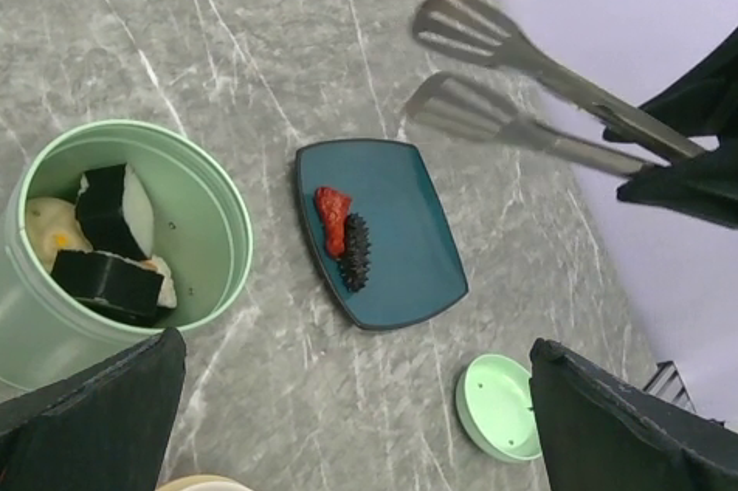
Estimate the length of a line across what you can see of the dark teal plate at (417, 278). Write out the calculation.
Physical size ≈ 18.7 cm
Opposite edges: (344, 139), (411, 324)
Size in pixels = √((411 - 344)² + (324 - 139)²) = 197 px
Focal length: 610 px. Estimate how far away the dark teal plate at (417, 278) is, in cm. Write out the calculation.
Depth = focal length · physical size / size in pixels = 610 · 18.7 / 197 = 57.9 cm
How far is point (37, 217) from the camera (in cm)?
29.2
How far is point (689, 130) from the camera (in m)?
0.387
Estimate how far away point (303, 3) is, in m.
0.629
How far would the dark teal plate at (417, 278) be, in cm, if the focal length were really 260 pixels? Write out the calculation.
Depth = focal length · physical size / size in pixels = 260 · 18.7 / 197 = 24.7 cm
